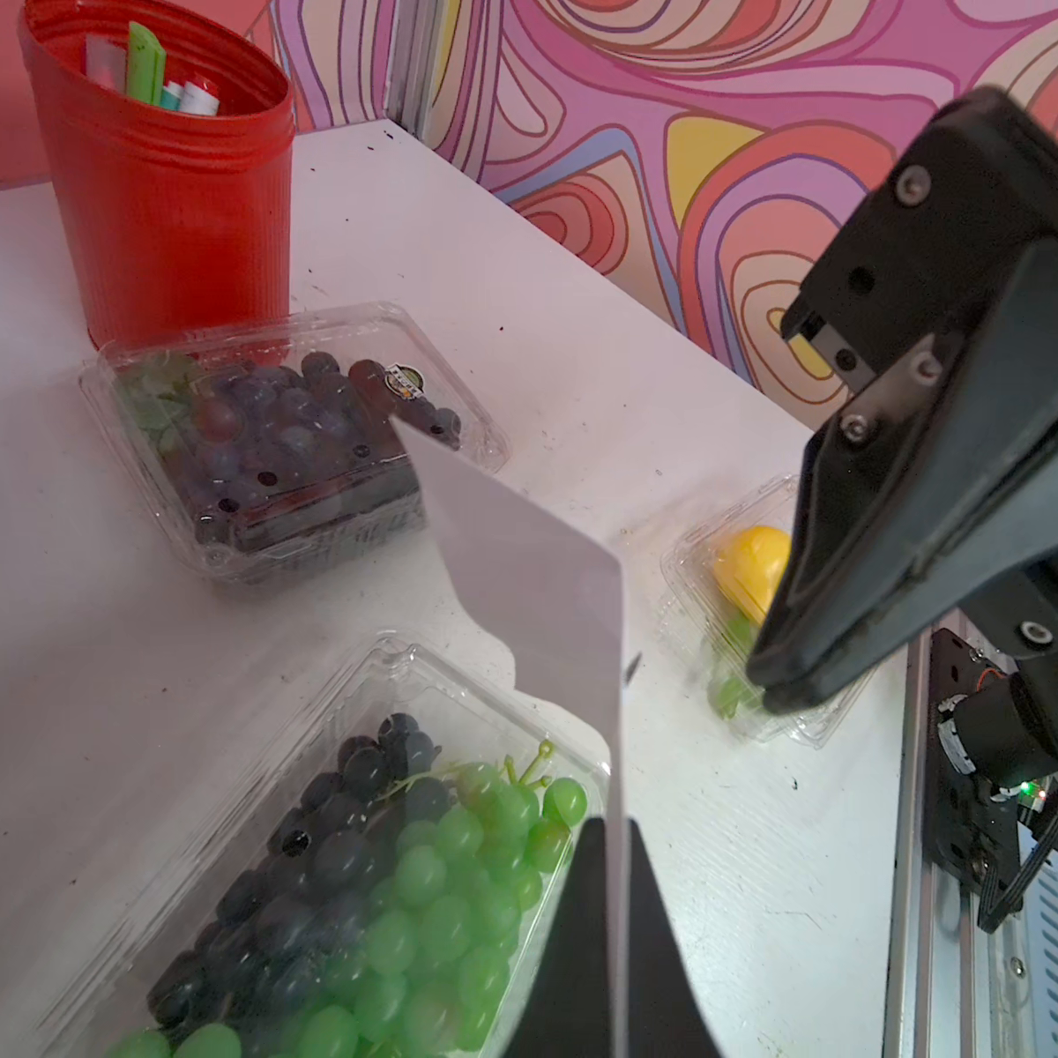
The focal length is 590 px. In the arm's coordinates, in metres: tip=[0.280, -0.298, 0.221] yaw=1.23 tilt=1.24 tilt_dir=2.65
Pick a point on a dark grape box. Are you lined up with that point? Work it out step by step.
Dark grape box: pixel (245, 416)
Going straight down, the gripper lands at: (422, 982)
Error right in the image ≈ -0.128 m
Error up in the image ≈ 0.203 m
Image right, in the arm's axes = (cos(yaw), sin(yaw)) = (cos(1.23), sin(1.23)) = (0.334, 0.942)
Image up, in the arm's axes = (-sin(yaw), cos(yaw)) = (-0.942, 0.334)
Move = error right × image right + error up × image up = -0.128 × (0.334, 0.942) + 0.203 × (-0.942, 0.334) = (-0.234, -0.053) m
New position = tip + move = (0.280, -0.298) + (-0.234, -0.053) = (0.046, -0.351) m
Distance to move = √((-0.234)² + (-0.053)²) = 0.240 m
Lined up (within 0.02 m)? 0.240 ≥ 0.02, so no
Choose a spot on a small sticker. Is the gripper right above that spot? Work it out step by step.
Small sticker: pixel (404, 380)
Going straight down, the gripper lands at: (422, 982)
Error right in the image ≈ -0.065 m
Error up in the image ≈ 0.256 m
Image right, in the arm's axes = (cos(yaw), sin(yaw)) = (cos(1.23), sin(1.23)) = (0.334, 0.942)
Image up, in the arm's axes = (-sin(yaw), cos(yaw)) = (-0.942, 0.334)
Move = error right × image right + error up × image up = -0.065 × (0.334, 0.942) + 0.256 × (-0.942, 0.334) = (-0.263, 0.024) m
New position = tip + move = (0.280, -0.298) + (-0.263, 0.024) = (0.017, -0.274) m
Distance to move = √((-0.263)² + 0.024²) = 0.264 m
Lined up (within 0.02 m)? 0.264 ≥ 0.02, so no
